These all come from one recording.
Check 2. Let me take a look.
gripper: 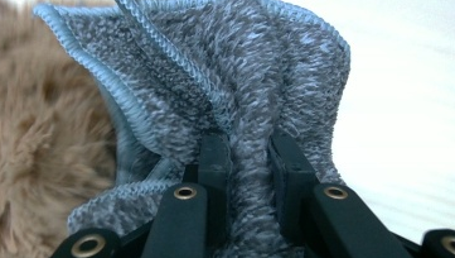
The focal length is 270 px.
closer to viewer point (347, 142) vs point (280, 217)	point (280, 217)
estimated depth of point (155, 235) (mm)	56
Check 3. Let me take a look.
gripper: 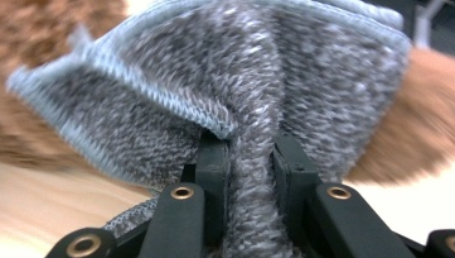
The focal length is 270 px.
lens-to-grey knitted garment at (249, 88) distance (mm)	85
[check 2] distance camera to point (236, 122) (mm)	98
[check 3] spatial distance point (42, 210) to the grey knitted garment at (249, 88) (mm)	199
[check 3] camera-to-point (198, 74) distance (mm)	86
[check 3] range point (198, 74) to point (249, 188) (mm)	38
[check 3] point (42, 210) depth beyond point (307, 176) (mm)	127
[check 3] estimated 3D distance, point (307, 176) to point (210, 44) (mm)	47
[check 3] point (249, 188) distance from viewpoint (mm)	78
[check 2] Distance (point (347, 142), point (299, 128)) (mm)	135
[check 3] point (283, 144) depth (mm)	85
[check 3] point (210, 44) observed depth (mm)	84
